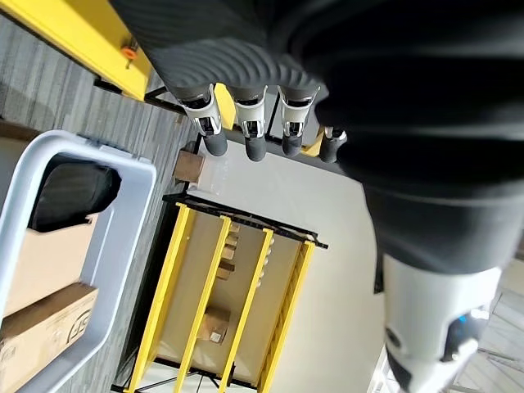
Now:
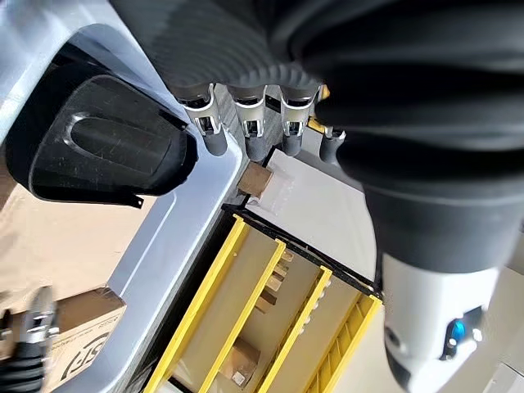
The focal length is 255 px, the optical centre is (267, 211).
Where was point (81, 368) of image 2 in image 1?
[77, 335]
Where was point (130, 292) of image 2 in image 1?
[99, 279]
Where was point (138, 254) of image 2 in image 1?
[97, 250]
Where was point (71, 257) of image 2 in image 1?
[51, 260]
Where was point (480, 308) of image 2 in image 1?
on the gripper
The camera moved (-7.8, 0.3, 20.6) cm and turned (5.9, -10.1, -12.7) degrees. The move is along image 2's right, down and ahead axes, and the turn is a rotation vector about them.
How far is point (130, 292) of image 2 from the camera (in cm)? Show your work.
Same point in image 1: (99, 279)
Lens distortion: small
Corrected for the turn = (99, 279) rotated by (-5.9, 10.1, 12.7) degrees = (142, 268)
Disparity in y = 268 - 292 = -24 px
Pixels from centre = 268 - 211 = 57 px
Depth = (focal length * move down - pixels from centre * move ahead) / disparity = (255 * 0.3 - 57 * 20.6) / (-24) = (76.5 - 1174.2) / (-24) = -1097.7 / (-24) = 45.7 cm
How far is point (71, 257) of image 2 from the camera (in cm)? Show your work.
Same point in image 1: (51, 260)
Lens distortion: small
Corrected for the turn = (51, 260) rotated by (-5.9, 10.1, 12.7) degrees = (109, 241)
Disparity in x = 109 - 71 = 38 px
Pixels from centre = 109 - 267 = -158 px
Depth = (focal length * move right - pixels from centre * move ahead) / disparity = (255 * (-7.8) - (-158) * 20.6) / 38 = (-1989 - (-3254.8)) / 38 = 1265.8 / 38 = 33.3 cm
